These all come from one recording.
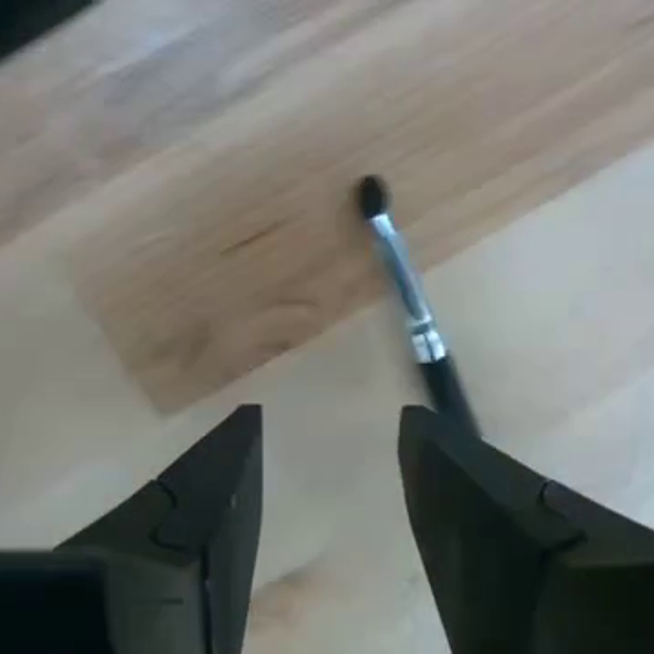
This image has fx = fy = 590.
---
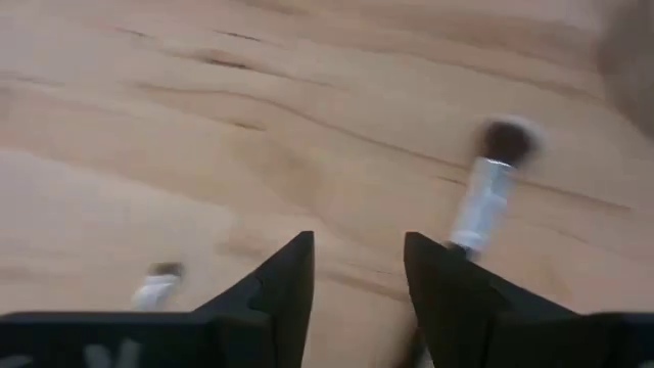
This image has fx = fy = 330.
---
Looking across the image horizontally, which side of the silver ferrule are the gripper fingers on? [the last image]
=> left
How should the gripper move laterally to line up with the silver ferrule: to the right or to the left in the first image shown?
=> right
